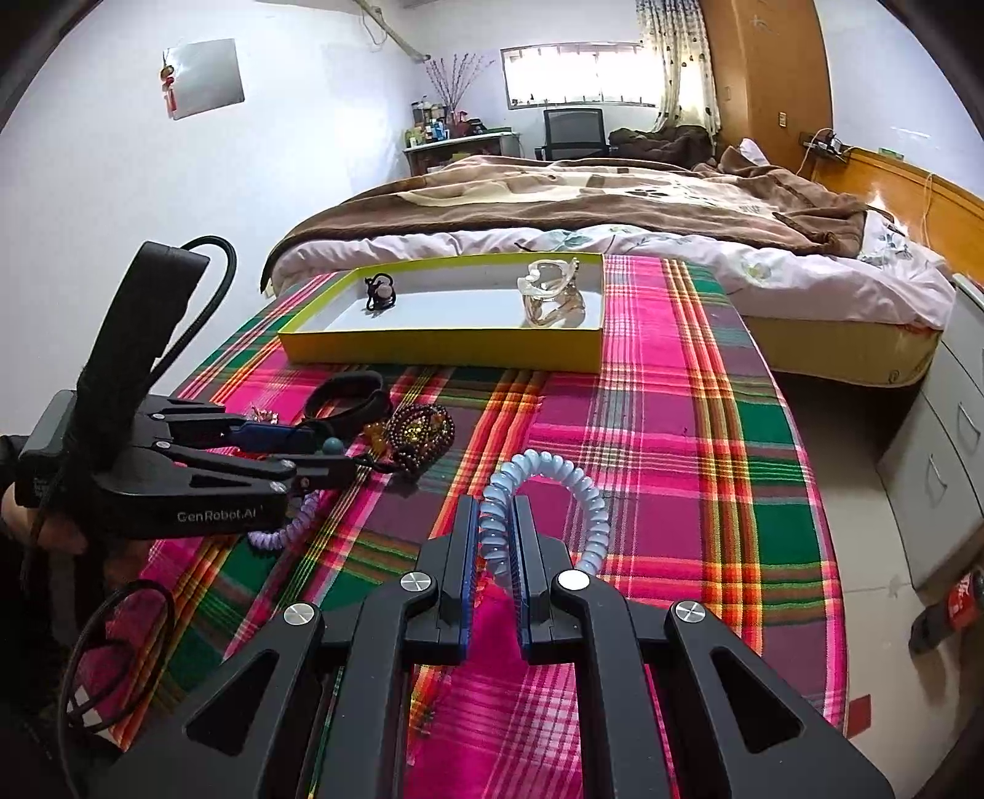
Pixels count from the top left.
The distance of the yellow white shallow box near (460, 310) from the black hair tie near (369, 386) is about 13cm.
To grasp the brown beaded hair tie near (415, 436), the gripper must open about 4cm.
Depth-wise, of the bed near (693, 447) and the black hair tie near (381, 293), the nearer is the bed.
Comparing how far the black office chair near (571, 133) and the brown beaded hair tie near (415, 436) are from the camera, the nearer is the brown beaded hair tie.
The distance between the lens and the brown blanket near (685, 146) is 173cm.
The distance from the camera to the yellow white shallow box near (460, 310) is 34cm.
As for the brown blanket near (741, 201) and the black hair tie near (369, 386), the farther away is the brown blanket.
